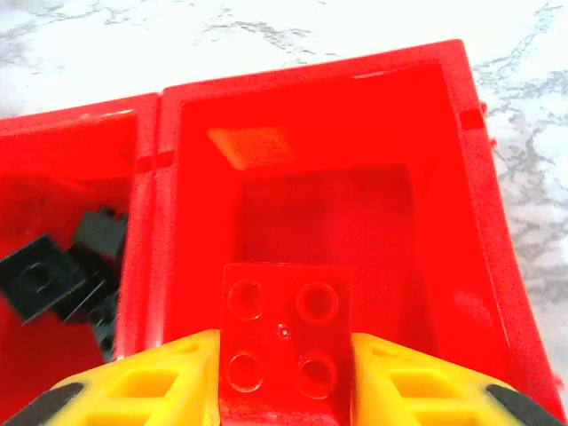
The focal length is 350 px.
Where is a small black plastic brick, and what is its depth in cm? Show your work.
Pixel: (40, 274)
Endpoints: (20, 249), (56, 302)
Apparent size = sqrt((56 - 20)^2 + (302 - 249)^2) = 64 px
Physical size: about 3.1 cm
Distance from the camera = focal length * physical size / apparent size = 350 * 3.1 / 64 = 17.0 cm
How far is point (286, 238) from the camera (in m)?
0.20
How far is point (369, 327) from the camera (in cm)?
17.3
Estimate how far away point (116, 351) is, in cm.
11.6
